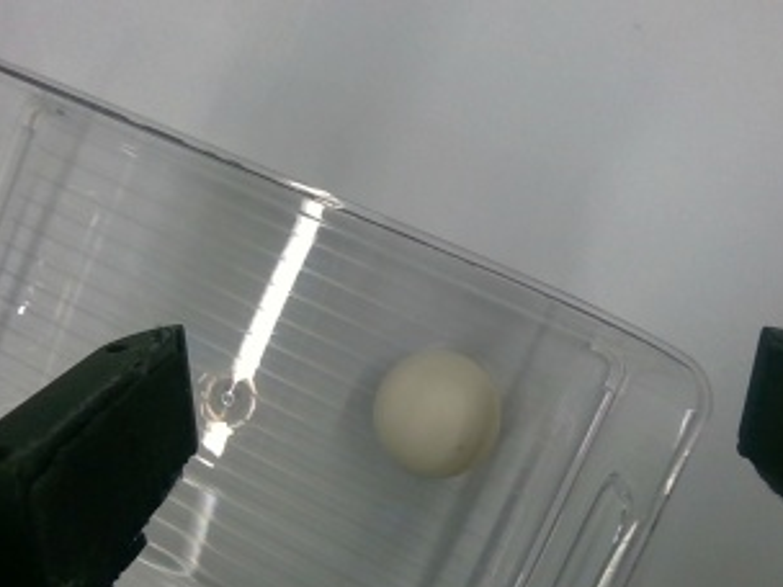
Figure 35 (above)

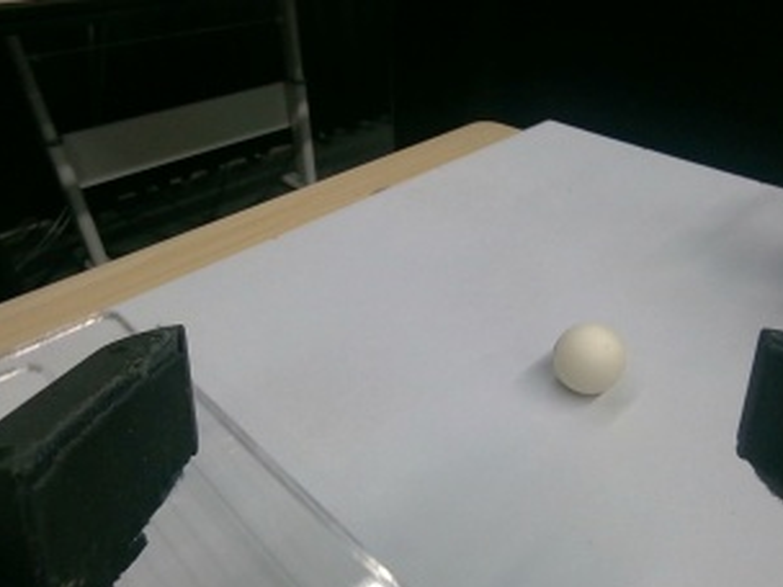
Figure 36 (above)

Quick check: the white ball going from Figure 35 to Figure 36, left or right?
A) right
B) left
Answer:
A)
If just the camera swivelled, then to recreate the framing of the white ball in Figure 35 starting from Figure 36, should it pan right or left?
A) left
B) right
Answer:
B)
